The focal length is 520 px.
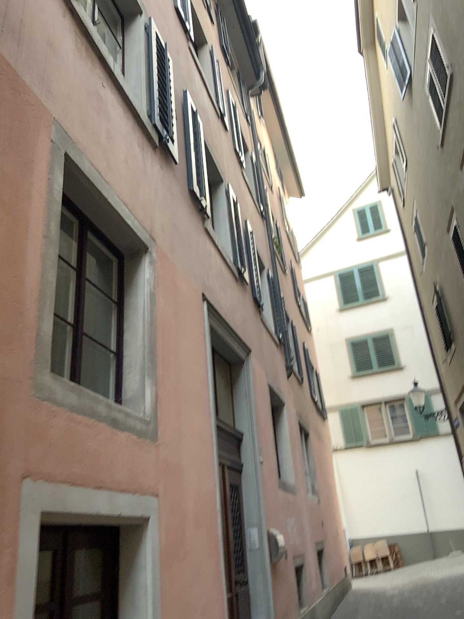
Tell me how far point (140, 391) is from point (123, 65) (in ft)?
9.55

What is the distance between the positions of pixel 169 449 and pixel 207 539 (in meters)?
0.86

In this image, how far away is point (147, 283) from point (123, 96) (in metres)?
1.42

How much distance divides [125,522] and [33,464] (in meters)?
0.86

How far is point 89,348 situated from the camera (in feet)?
11.7

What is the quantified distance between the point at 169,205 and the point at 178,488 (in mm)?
2308

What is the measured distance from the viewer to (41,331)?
224 centimetres

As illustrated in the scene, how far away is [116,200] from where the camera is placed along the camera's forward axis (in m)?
3.25

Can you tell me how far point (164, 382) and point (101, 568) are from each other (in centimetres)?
123

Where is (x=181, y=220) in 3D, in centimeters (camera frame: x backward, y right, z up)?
(-470, -47, 79)

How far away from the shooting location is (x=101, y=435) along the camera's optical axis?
8.49ft

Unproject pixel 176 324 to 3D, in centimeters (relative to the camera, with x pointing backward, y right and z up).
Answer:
(-400, -44, -12)

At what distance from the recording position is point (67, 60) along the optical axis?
300 centimetres

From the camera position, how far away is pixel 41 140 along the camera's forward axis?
8.32 feet

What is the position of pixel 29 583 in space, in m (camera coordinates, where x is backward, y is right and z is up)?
(-1.91, -0.75, -1.01)

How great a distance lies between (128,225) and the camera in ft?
11.4

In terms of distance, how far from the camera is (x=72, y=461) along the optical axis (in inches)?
91.0

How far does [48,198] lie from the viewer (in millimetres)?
2510
